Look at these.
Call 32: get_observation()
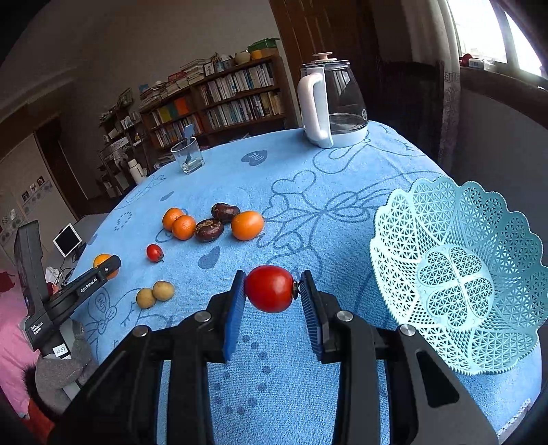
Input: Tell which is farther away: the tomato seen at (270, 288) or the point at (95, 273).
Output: the point at (95, 273)
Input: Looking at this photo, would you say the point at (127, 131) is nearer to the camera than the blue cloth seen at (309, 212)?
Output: no
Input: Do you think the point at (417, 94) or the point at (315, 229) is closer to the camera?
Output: the point at (315, 229)
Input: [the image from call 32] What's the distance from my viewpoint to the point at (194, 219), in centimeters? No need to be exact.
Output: ~31 centimeters
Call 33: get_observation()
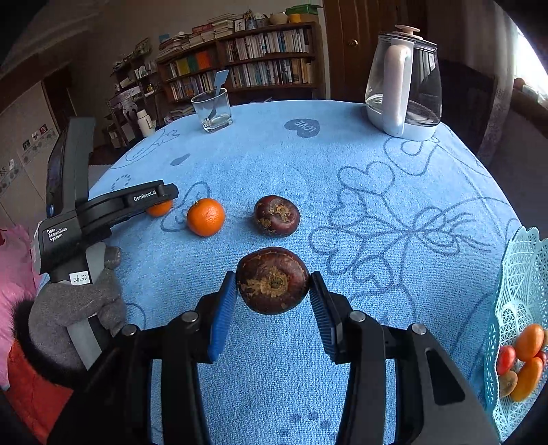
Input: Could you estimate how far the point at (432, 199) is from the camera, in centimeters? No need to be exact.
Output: ~19 centimeters
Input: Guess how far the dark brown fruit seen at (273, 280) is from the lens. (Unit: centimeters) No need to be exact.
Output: ~11 centimeters
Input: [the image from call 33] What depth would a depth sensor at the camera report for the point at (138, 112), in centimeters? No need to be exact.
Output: ~139 centimeters
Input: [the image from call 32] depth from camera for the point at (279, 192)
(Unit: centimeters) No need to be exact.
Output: ~33 centimeters
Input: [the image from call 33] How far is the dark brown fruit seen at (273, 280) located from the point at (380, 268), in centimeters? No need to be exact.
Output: ~10 centimeters
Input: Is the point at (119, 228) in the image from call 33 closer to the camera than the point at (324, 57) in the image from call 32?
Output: yes
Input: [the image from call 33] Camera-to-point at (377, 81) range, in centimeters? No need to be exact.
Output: ~29 centimeters
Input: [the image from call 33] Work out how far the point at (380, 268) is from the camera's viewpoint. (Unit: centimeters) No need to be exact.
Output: ~16 centimeters
